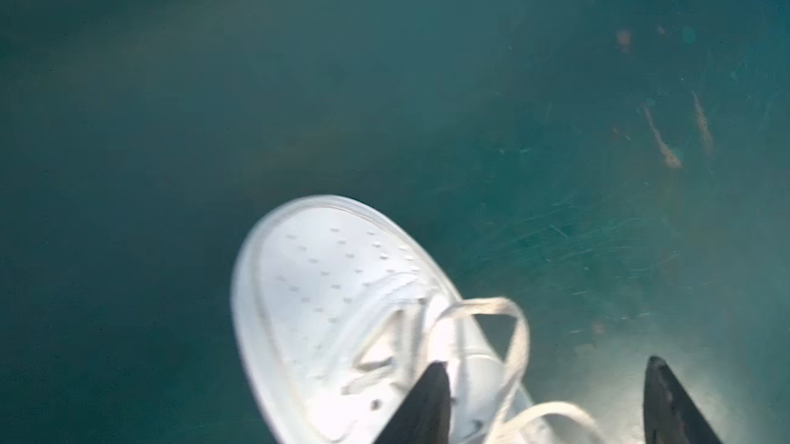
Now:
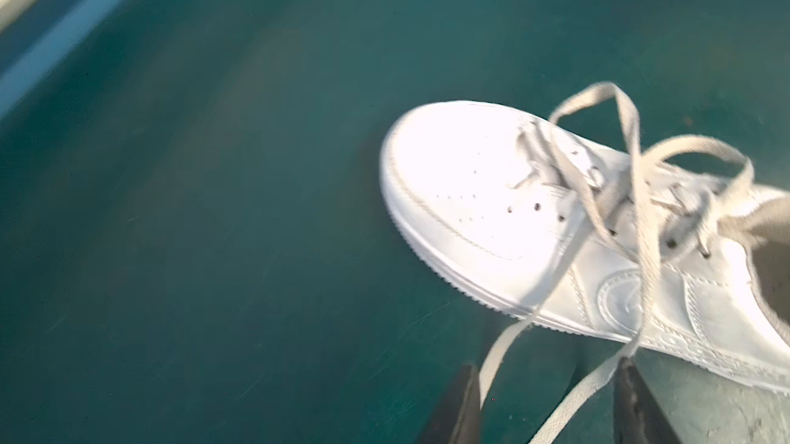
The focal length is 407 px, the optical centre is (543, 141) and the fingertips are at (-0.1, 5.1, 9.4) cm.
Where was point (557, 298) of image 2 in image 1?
out of view
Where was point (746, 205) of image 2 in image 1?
out of view
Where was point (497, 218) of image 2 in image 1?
[329, 393]
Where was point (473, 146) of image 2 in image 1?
[346, 288]
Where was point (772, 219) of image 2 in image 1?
out of view
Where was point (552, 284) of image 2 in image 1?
out of view
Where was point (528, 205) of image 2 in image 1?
[367, 400]
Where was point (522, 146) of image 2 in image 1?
[394, 326]
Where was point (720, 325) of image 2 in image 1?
out of view
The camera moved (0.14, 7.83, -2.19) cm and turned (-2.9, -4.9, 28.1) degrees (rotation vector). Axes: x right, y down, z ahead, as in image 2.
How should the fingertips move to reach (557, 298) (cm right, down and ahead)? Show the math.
In image 1: out of view, so can't triangulate
Estimated depth: about 20.0 cm
Right of the camera: about 0.7 cm
Down from the camera: about 7.1 cm
From the fingertips = (right, down, depth) - fingertips = (0.7, 7.1, 20.0) - (-0.1, 5.1, 9.4) = (0.8, 2.0, 10.6) cm
Would the fingertips close on that exact spot? no
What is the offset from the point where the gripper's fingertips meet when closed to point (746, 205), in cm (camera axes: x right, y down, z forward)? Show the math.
In image 1: out of view, so can't triangulate
Estimated depth: about 16.2 cm
Right of the camera = (x - centre x) * depth / focal length = (746 - 543) * 16.2 / 407 = 8.1 cm
Down from the camera = (y - centre y) * depth / focal length = (205 - 141) * 16.2 / 407 = 2.5 cm
From the fingertips = (right, down, depth) - fingertips = (8.1, 2.5, 16.2) - (-0.1, 5.1, 9.4) = (8.2, -2.6, 6.8) cm
Would the fingertips close on that exact spot? no
